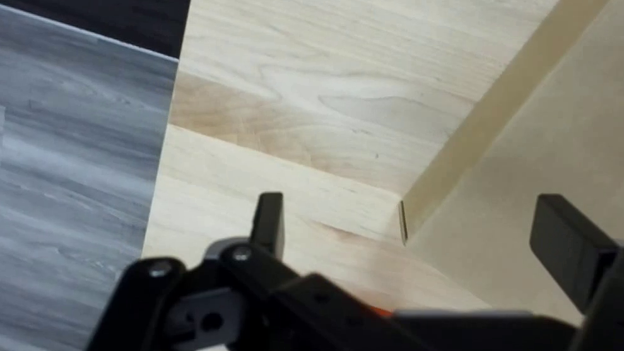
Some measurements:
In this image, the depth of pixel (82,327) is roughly 1.486 meters.
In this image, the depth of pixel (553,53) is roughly 0.254 meters.
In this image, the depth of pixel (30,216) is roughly 1.395 meters.
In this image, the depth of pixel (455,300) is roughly 0.373 meters.
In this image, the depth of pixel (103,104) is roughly 1.268 meters.
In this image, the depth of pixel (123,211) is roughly 1.351 meters.
